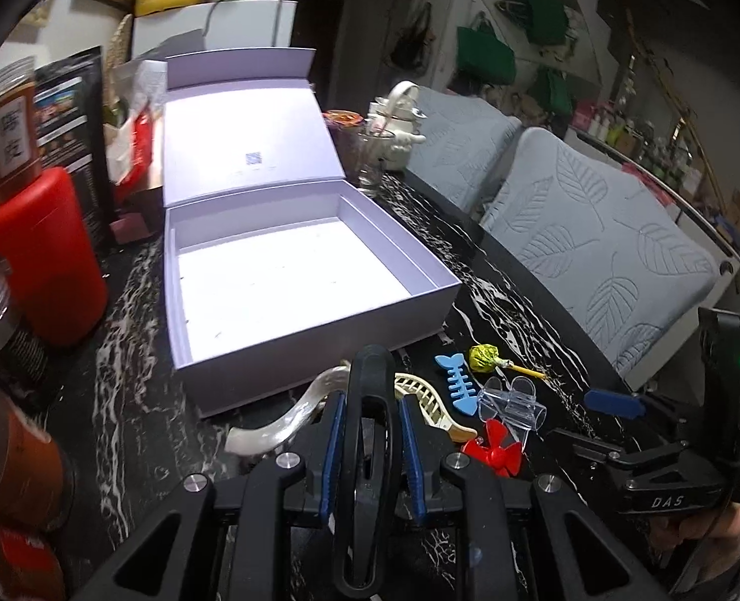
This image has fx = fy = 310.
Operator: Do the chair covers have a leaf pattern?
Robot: Yes, the chair covers have a leaf pattern.
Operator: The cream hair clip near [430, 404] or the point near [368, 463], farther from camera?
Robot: the cream hair clip
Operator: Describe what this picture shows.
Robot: An open, pale purple box sits on a black marble-patterned table with small colorful items in front of it, chairs with leaf-patterned covers beside it, and black grippers in the foreground.
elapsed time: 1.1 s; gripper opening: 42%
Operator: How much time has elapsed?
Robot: 1.1 s
